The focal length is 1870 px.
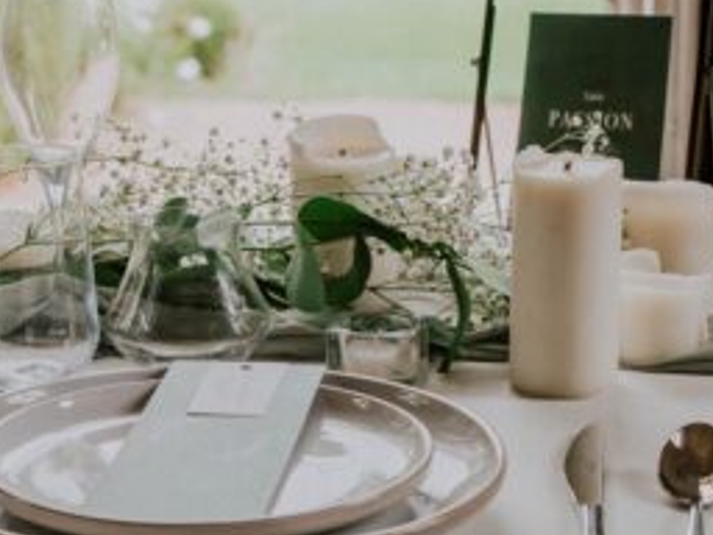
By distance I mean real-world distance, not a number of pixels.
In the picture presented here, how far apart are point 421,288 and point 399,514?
44cm

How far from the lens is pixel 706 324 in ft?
4.58

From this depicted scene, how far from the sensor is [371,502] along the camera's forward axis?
3.16 feet

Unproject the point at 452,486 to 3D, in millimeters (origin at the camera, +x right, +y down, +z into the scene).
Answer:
(53, 121, 1046)

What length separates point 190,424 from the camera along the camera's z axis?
3.59ft

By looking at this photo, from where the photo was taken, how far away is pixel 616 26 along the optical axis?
1545mm

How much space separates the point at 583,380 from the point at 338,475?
0.27m

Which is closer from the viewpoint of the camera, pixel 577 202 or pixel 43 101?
pixel 577 202

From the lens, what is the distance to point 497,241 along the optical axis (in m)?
1.45

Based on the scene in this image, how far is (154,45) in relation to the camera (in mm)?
8395

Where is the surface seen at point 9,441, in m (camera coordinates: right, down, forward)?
(-0.20, 0.10, 1.08)

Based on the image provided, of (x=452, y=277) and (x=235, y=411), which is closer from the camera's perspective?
(x=235, y=411)

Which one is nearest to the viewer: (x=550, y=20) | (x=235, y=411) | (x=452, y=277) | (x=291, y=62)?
(x=235, y=411)

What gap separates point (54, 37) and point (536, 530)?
660mm

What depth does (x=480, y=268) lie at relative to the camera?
1.39 meters

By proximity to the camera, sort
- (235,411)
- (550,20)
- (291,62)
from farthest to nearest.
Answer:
(291,62) > (550,20) > (235,411)

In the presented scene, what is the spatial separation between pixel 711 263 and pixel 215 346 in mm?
415

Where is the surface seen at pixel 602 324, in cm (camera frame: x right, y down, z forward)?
(16, 4, 127)

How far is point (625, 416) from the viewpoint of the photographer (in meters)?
1.24

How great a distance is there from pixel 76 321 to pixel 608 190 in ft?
1.20

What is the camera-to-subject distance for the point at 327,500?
103 cm

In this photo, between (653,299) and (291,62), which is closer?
(653,299)

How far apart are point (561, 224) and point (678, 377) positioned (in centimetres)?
17
